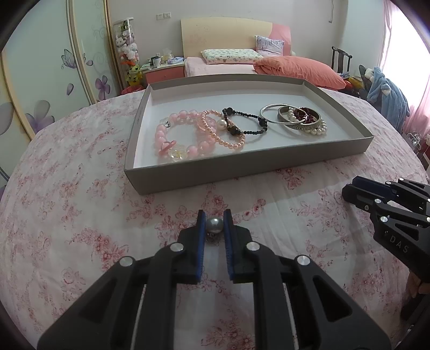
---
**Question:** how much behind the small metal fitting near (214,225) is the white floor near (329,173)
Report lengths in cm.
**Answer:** 4.1

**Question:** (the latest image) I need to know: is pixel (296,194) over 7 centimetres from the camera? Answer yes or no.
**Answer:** Yes.

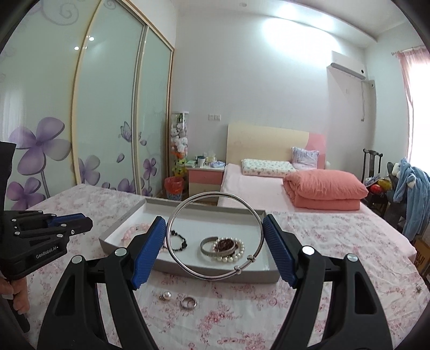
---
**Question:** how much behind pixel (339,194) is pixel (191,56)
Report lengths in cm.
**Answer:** 104.5

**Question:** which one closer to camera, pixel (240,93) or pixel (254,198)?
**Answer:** pixel (254,198)

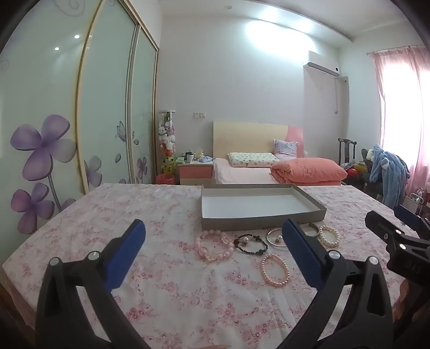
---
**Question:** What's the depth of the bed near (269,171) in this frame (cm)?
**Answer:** 185.4

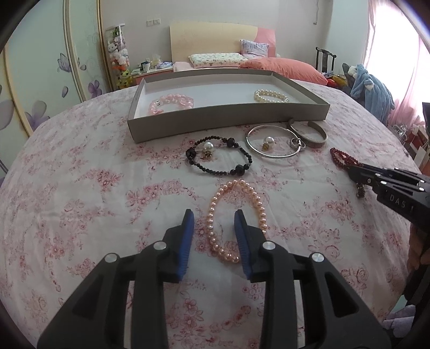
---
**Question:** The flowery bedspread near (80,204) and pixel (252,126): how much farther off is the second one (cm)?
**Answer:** 8.9

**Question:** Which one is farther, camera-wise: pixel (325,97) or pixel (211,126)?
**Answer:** pixel (325,97)

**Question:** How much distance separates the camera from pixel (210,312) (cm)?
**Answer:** 8.1

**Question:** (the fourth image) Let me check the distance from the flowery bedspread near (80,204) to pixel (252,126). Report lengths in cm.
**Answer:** 23.4

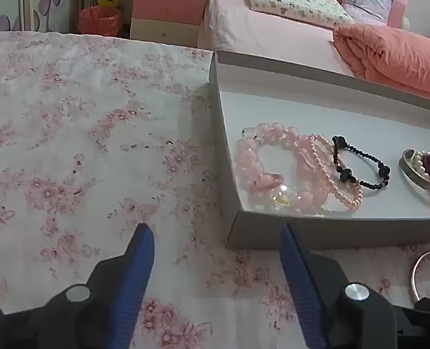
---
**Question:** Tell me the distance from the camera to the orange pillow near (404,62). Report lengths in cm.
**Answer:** 105.9

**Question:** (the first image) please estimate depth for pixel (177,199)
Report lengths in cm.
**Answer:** 14.1

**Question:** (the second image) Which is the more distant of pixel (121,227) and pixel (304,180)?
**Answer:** pixel (304,180)

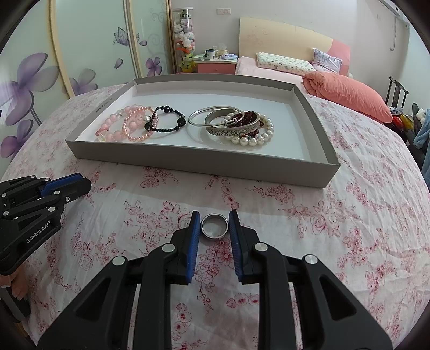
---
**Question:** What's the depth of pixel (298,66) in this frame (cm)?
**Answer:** 127.2

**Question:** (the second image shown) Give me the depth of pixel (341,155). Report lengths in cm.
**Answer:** 209.8

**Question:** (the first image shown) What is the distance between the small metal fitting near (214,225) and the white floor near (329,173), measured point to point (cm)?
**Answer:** 14.4

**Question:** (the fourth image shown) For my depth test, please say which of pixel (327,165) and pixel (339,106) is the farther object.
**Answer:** pixel (339,106)

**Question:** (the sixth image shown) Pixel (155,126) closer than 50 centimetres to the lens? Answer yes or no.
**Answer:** Yes.

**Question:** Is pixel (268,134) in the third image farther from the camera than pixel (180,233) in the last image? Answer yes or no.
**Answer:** Yes.

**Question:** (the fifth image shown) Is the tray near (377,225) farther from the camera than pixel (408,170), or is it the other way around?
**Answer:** pixel (408,170)

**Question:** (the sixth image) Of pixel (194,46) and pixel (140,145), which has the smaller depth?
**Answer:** pixel (140,145)

